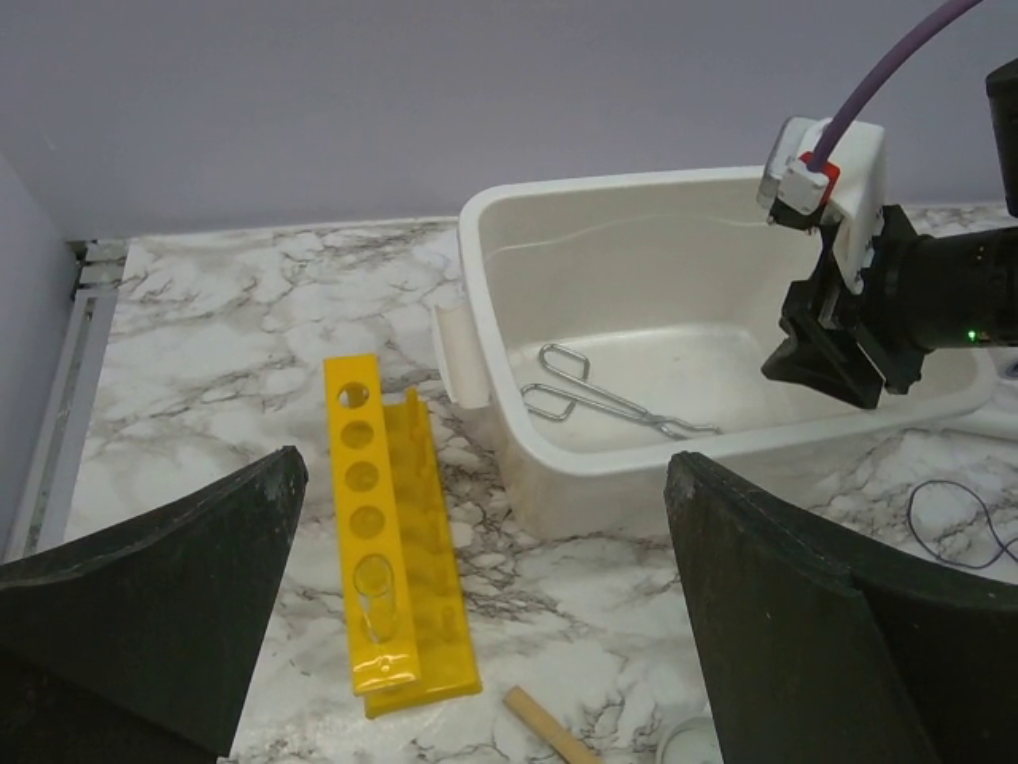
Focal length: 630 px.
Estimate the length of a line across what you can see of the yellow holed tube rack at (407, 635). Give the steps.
Physical size ≈ 24.4 cm
Edges: (353, 357), (420, 704)
Apparent size = √((420 − 353)² + (704 − 357)²) = 353 px
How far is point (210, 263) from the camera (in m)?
0.61
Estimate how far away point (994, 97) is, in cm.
24.7
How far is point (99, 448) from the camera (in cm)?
49.8
